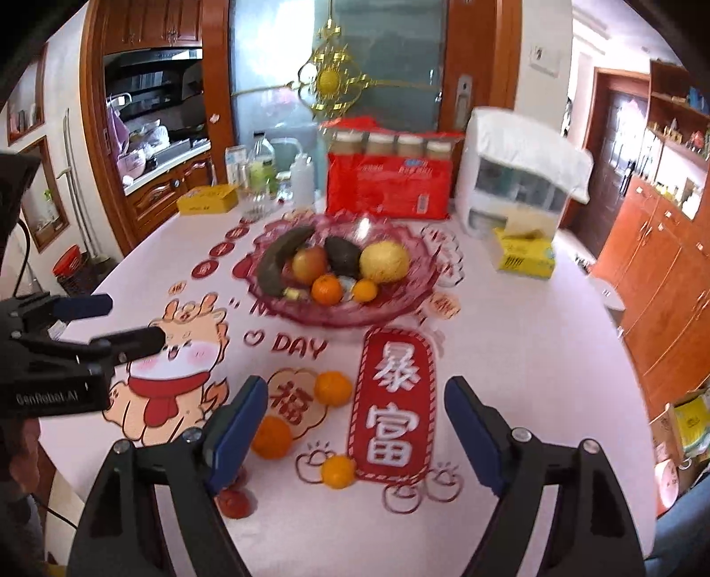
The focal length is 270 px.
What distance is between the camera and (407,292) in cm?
37.3

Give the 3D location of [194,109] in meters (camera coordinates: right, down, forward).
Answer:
(-1.366, -1.659, 1.533)

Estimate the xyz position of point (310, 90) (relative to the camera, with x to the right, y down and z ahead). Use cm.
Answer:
(-12.2, -58.2, 55.6)

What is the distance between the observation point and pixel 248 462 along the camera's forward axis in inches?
9.21

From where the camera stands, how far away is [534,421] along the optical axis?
0.267m

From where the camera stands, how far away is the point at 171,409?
264 mm

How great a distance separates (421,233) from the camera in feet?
1.867

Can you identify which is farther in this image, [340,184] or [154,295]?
[340,184]

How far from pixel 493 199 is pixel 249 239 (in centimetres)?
52.3

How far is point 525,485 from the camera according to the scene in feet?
0.167

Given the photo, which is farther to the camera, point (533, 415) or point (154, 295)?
point (154, 295)

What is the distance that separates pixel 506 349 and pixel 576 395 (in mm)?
142

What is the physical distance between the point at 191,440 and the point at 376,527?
221 millimetres

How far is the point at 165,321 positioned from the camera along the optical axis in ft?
1.198

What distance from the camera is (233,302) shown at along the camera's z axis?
0.400m

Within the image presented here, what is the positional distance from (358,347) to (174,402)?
0.256 metres

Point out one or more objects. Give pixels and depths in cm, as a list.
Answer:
- avocado [342, 255]: 41.2 cm
- orange [271, 437]: 22.6 cm
- yellow tissue box [526, 255]: 44.8 cm
- bowl [399, 306]: 33.2 cm
- small mandarin [338, 471]: 21.4 cm
